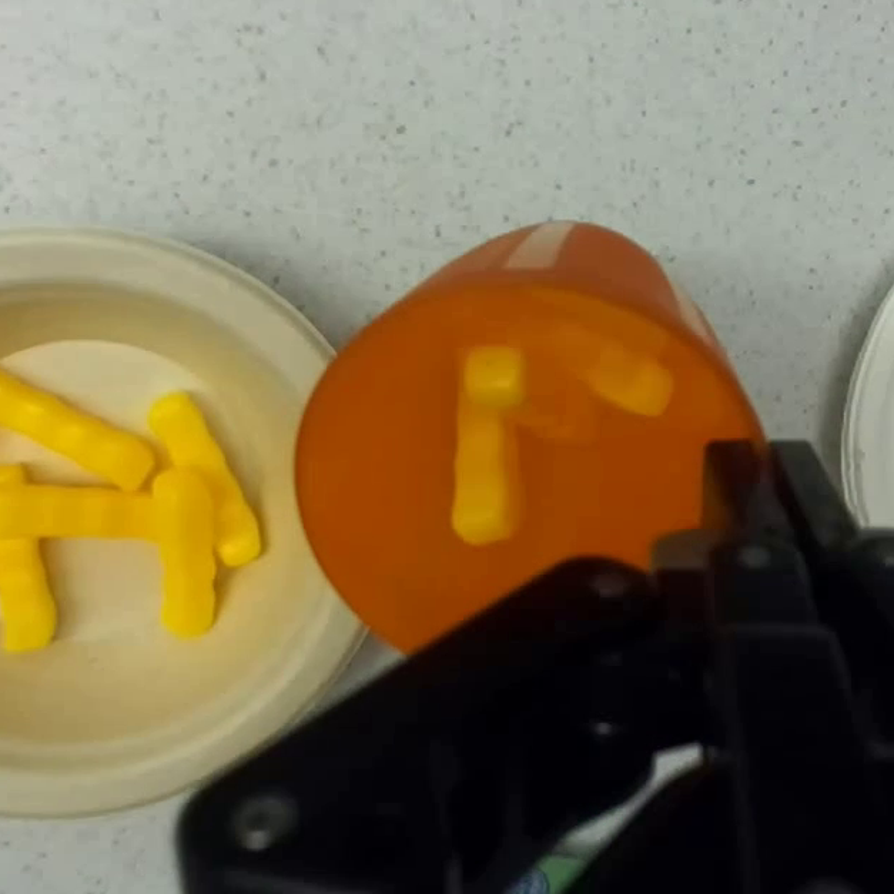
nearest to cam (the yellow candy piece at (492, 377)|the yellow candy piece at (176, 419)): The yellow candy piece at (492, 377).
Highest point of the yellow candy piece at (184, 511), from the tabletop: 2.1cm.
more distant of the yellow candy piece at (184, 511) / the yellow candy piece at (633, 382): The yellow candy piece at (184, 511).
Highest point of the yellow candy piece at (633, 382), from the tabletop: 15.3cm.
